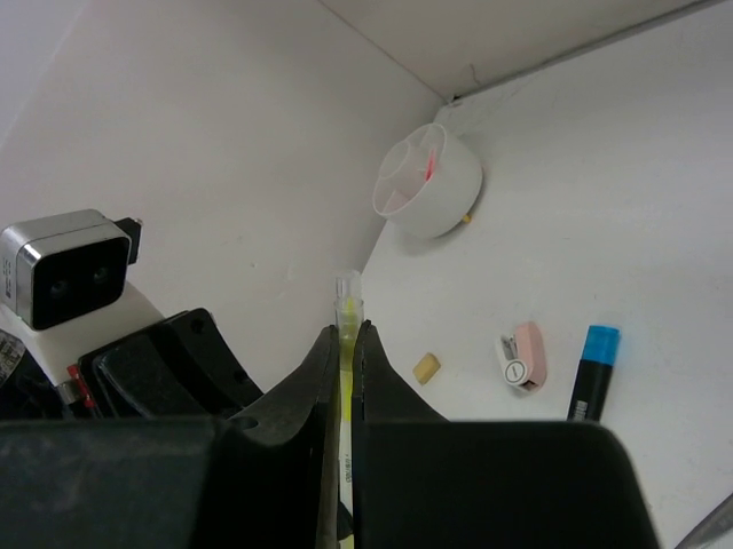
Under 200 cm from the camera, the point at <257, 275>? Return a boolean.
true
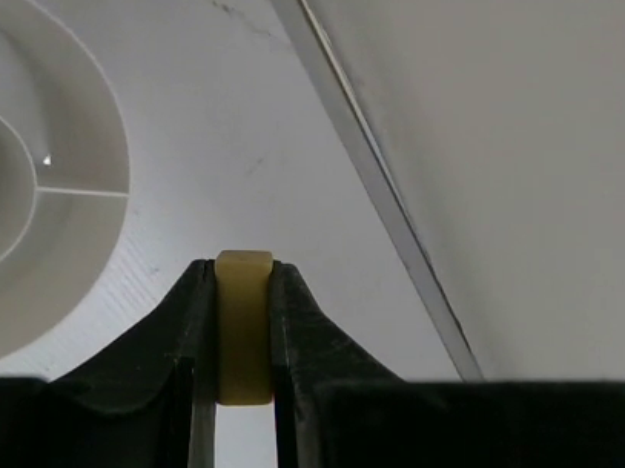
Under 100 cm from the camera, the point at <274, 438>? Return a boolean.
true
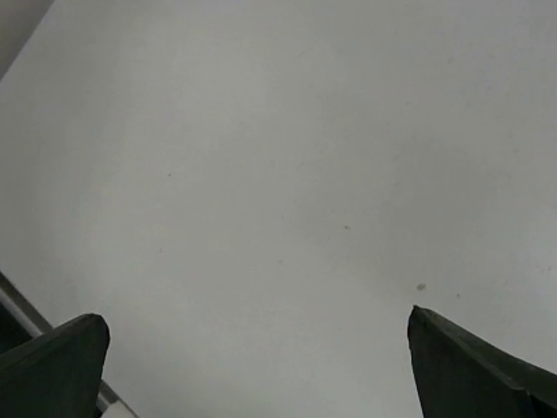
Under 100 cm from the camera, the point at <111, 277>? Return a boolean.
true
